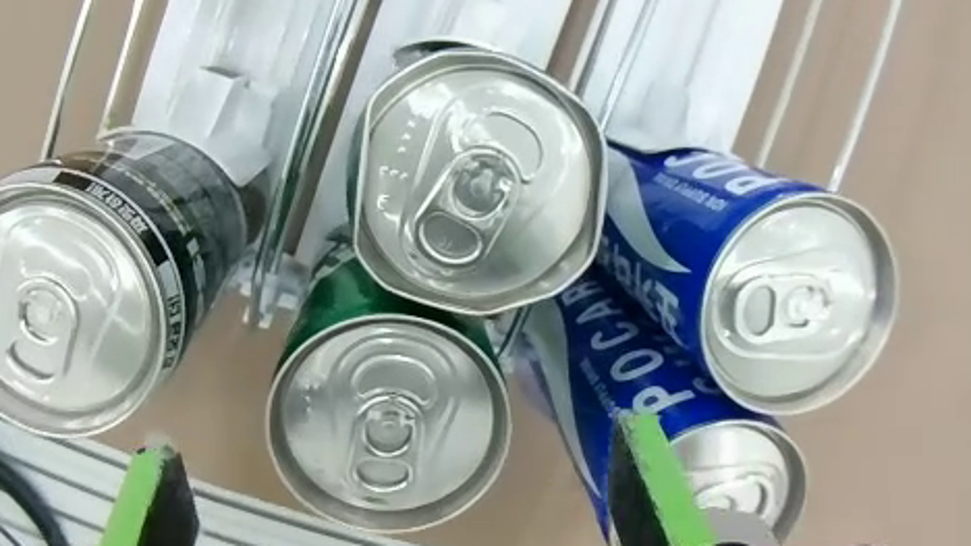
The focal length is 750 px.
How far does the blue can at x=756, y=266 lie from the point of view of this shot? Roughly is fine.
6 inches
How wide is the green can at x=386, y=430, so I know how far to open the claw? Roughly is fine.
2 inches
